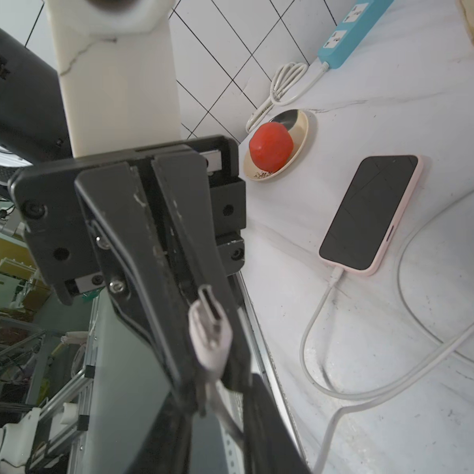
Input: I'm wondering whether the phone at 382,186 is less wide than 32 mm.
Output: no
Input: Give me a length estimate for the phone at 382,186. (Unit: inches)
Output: 6 in end to end.
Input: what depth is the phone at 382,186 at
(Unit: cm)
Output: I'd say 33 cm.
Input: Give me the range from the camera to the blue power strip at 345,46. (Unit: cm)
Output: About 49 cm.
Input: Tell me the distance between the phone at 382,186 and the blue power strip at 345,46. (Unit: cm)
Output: Straight line: 32 cm.
